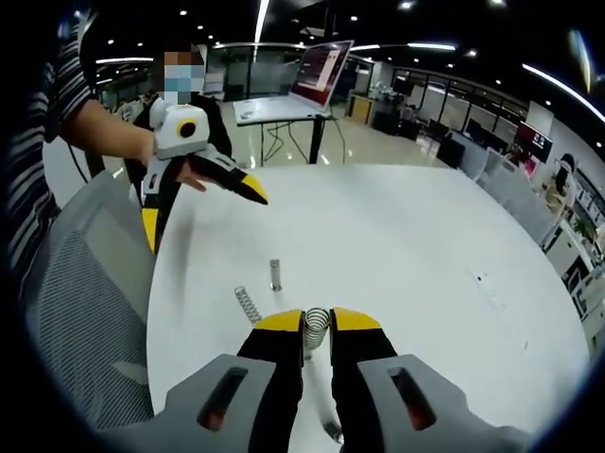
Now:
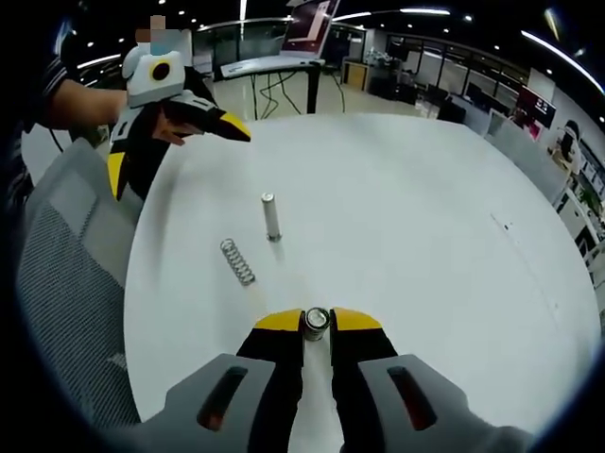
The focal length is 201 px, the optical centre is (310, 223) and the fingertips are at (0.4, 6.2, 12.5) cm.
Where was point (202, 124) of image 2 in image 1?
[224, 181]
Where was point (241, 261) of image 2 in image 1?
[250, 304]
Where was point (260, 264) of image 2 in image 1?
[265, 307]
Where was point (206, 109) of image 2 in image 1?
[228, 169]
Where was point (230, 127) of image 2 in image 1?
[250, 190]
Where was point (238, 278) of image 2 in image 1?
[247, 316]
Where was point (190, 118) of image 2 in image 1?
[213, 174]
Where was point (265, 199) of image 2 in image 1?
[272, 264]
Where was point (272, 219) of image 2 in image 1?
[276, 276]
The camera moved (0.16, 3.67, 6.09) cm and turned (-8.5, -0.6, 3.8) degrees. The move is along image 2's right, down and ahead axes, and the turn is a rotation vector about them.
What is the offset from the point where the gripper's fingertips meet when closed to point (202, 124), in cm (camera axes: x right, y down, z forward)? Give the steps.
Same point in image 1: (224, 181)
Lens distortion: too large to triangulate
Estimated depth ≈ 19.4 cm
Right of the camera ≈ -12.9 cm
Down from the camera ≈ -11.9 cm
From the fingertips = (right, down, depth) − fingertips = (-12.9, -11.9, 19.4) − (0.4, 6.2, 12.5) = (-13.3, -18.1, 6.9) cm
If I closed now, would that point be between the fingertips? no
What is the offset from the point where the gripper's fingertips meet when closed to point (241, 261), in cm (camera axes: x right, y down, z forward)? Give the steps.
Same point in image 1: (250, 304)
Lens distortion: too large to triangulate
Estimated depth ≈ 18.5 cm
Right of the camera ≈ -6.7 cm
Down from the camera ≈ 3.8 cm
From the fingertips = (right, down, depth) − fingertips = (-6.7, 3.8, 18.5) − (0.4, 6.2, 12.5) = (-7.1, -2.4, 6.0) cm
If I closed now, would that point be between the fingertips? no
